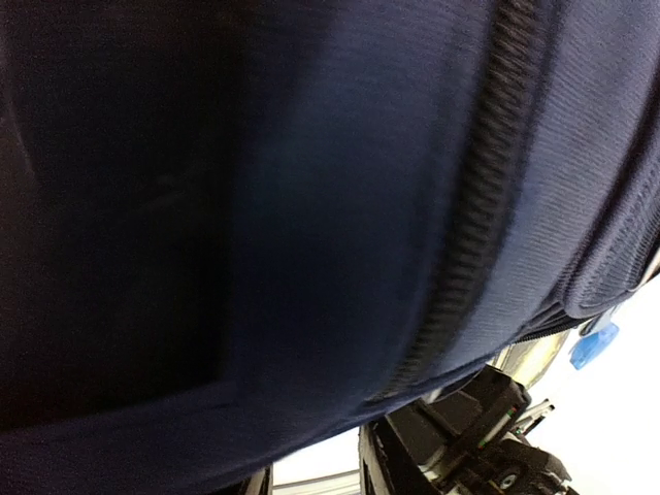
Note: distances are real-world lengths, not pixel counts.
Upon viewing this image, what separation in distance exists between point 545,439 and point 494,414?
0.793 meters

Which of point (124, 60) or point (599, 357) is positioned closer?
point (124, 60)

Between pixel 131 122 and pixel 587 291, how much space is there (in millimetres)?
101

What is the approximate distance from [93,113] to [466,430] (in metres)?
0.202

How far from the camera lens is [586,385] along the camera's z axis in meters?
0.612

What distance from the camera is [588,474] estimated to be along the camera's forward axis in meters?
0.528

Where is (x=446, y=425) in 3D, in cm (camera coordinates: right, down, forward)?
(6.7, 10.0, 16.4)

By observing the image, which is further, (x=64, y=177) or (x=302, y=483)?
(x=302, y=483)

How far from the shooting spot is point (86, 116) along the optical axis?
37 millimetres

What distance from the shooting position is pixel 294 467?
290 millimetres

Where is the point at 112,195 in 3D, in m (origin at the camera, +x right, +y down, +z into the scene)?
(-0.027, -0.006, 0.040)

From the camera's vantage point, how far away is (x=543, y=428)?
67.0cm

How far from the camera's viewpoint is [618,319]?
580mm

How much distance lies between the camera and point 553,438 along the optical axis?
25.16 inches

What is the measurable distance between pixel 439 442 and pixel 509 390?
0.161ft

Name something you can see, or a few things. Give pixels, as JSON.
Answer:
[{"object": "zip track", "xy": [485, 206]}]

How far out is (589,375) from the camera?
0.612 meters

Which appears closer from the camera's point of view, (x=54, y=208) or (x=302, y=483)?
(x=54, y=208)
